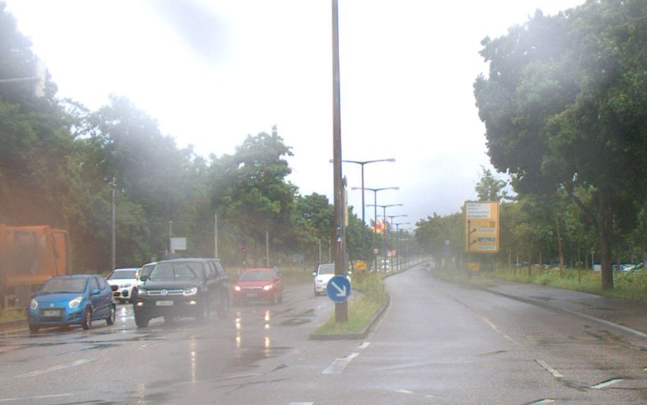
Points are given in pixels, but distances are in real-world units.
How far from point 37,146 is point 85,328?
47713 mm

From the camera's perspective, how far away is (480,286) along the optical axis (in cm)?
7158

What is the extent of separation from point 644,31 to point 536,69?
13.2 meters

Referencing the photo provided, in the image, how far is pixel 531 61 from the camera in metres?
47.5

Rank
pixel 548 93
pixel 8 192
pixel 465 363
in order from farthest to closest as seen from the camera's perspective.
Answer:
pixel 8 192, pixel 548 93, pixel 465 363

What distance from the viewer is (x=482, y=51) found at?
51.1 metres

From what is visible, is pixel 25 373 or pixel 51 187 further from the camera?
pixel 51 187

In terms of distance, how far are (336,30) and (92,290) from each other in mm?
10685

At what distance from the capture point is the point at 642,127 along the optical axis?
29645mm

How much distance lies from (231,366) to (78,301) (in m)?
7.38

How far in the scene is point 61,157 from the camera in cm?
7498

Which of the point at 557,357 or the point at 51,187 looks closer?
the point at 557,357

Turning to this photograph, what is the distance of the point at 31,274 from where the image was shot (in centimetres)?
4073

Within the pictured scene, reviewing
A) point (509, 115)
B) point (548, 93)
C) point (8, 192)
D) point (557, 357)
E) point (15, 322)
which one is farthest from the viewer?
point (8, 192)

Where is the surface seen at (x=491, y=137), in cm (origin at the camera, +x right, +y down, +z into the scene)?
(829, -307, 5089)

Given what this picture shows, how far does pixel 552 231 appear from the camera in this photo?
229 feet

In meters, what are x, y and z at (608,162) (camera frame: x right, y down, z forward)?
(10.78, -1.47, 38.53)

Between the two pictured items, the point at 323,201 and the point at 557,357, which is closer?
the point at 557,357

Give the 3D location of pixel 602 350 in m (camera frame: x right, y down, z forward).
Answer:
(5.32, 2.70, 19.35)

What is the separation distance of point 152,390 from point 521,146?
1369 inches

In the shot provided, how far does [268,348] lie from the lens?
923 inches

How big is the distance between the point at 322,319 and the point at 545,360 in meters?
7.26

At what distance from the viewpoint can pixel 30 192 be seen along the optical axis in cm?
7380
